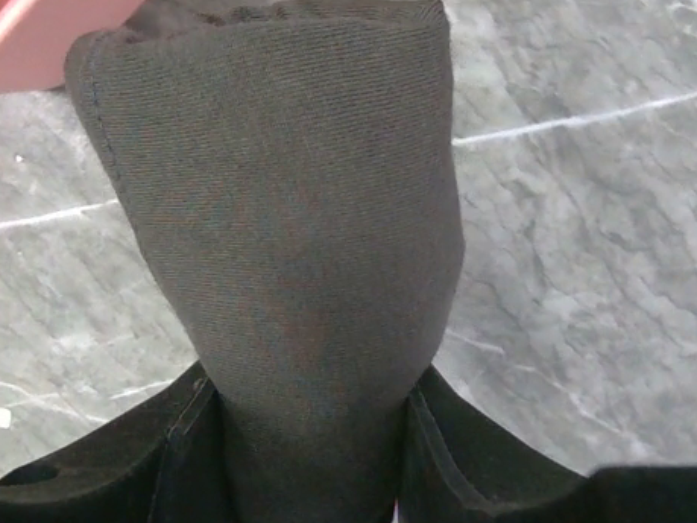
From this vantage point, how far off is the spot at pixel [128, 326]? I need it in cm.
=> 26.3 cm
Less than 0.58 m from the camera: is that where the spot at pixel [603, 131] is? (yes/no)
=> yes
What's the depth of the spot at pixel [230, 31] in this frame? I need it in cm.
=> 8.1 cm
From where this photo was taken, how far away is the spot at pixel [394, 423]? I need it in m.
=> 0.109 m
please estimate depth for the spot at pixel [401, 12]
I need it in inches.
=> 3.5 in
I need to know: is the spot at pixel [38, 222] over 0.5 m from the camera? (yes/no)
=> no
